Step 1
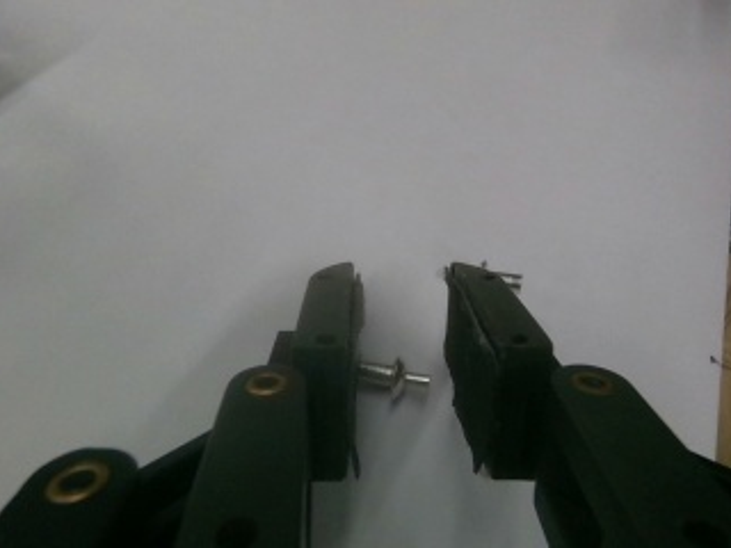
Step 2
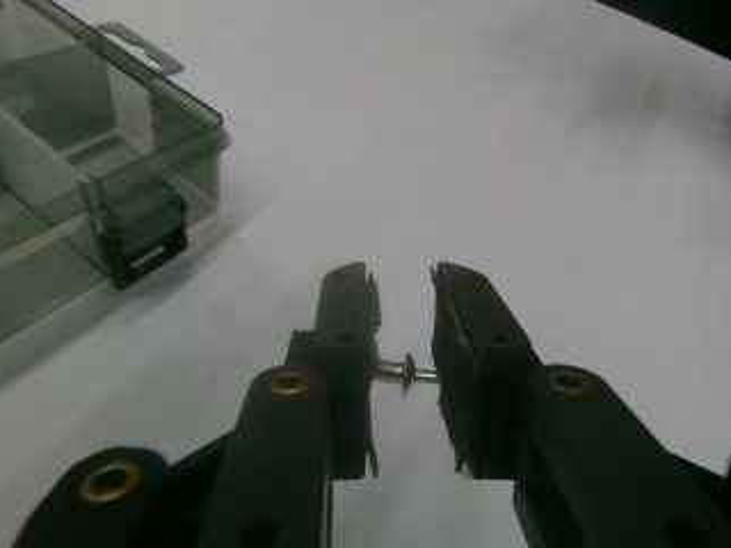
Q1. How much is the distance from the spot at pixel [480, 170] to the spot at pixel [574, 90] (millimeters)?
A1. 129 mm.

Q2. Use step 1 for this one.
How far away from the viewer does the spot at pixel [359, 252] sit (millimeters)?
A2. 128 mm.

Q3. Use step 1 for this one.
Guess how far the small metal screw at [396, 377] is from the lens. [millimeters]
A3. 110 mm.

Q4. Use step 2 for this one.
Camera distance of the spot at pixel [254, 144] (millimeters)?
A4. 219 mm.

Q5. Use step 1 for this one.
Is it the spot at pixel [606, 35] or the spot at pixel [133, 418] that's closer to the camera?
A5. The spot at pixel [133, 418].

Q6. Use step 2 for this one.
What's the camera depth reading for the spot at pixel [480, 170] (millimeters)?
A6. 246 mm.

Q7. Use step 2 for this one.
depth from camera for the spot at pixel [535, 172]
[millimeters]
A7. 254 mm.

